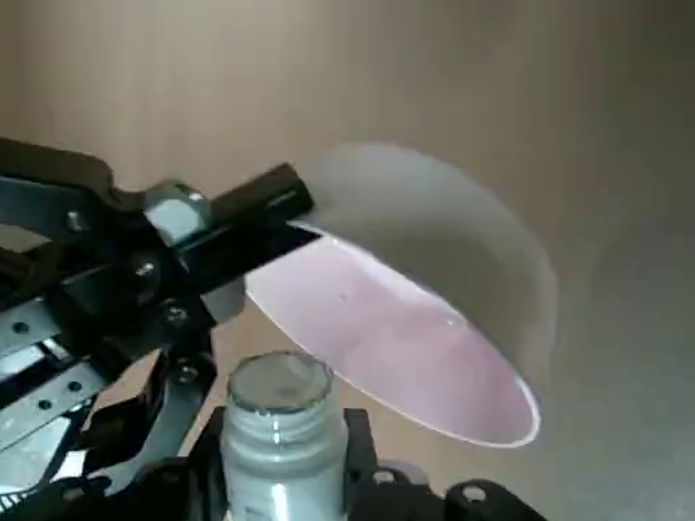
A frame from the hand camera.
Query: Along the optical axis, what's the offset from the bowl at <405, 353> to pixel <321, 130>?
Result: 0.114 metres
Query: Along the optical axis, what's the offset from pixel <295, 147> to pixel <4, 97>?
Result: 0.131 metres
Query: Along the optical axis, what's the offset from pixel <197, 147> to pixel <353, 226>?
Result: -0.261 metres
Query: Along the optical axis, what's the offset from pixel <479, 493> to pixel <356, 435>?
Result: 0.028 metres
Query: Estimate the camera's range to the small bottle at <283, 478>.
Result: 0.115 metres
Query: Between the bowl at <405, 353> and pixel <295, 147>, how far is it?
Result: 0.184 metres
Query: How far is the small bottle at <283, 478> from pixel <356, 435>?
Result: 0.022 metres
